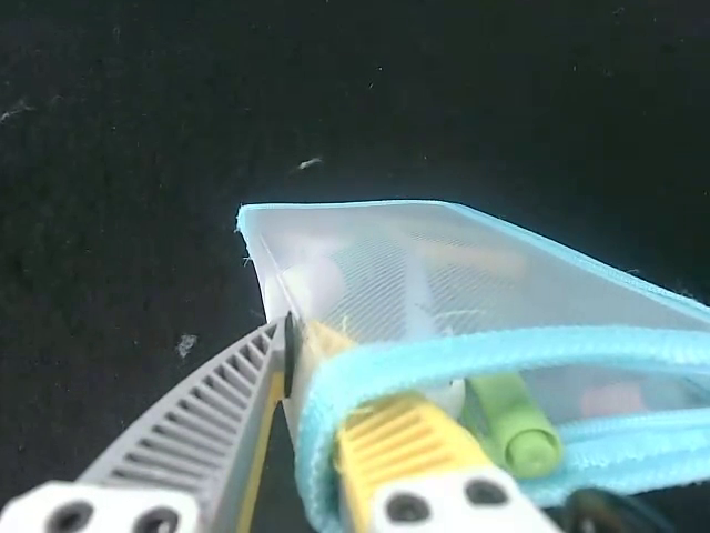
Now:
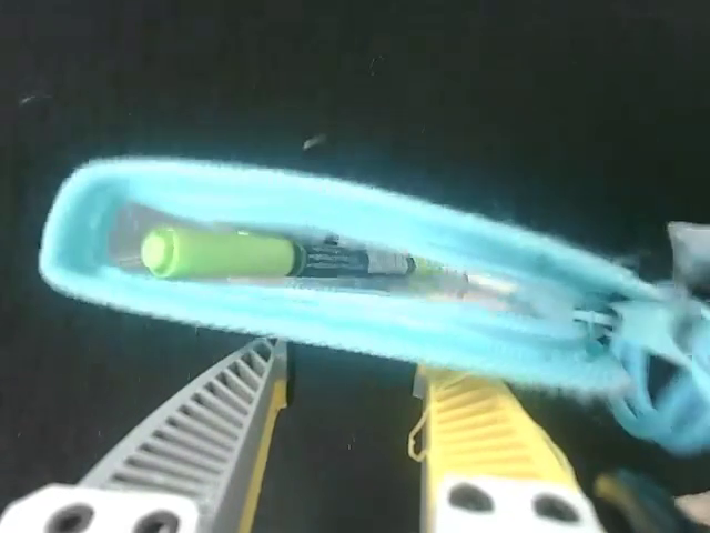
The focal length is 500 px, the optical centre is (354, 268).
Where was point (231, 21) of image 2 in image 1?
[225, 48]
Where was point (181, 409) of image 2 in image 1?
on the gripper
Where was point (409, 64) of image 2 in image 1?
[409, 96]
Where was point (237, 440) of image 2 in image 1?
on the gripper
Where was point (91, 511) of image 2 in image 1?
on the gripper
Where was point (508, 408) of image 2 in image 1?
on the gripper
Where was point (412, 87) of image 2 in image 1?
[411, 119]
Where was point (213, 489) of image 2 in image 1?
on the gripper
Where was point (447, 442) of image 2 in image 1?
on the gripper
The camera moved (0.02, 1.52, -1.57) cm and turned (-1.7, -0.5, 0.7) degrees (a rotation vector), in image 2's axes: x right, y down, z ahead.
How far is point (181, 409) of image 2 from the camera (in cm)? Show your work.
Same point in image 1: it moves with the camera, so can't triangulate
Depth by eye ≈ 10.1 cm
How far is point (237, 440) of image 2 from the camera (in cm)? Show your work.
Same point in image 1: it moves with the camera, so can't triangulate
Depth by eye ≈ 9.6 cm
